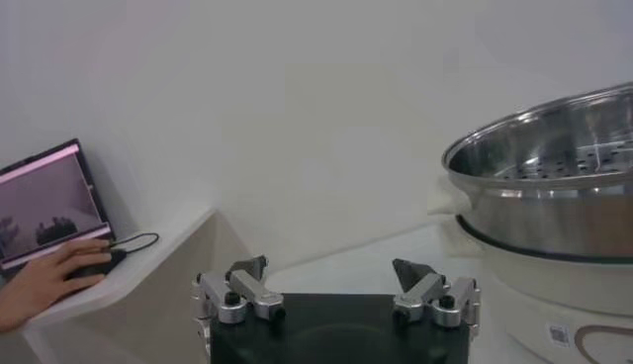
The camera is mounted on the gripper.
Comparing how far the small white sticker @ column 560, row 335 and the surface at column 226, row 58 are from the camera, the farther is the surface at column 226, row 58.
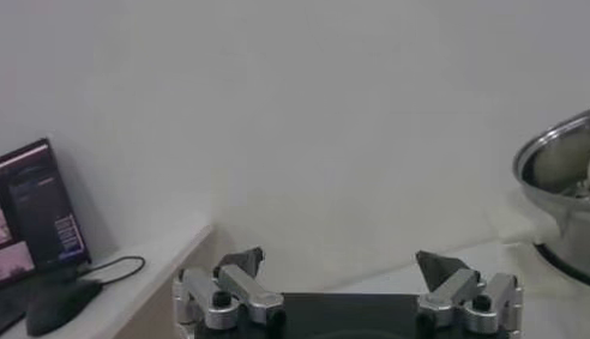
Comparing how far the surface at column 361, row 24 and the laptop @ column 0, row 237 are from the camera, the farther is the laptop @ column 0, row 237.
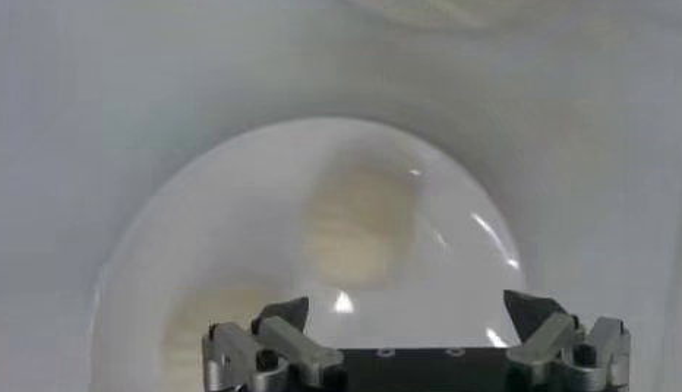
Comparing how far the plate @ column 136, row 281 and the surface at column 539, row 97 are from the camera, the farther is the surface at column 539, row 97.
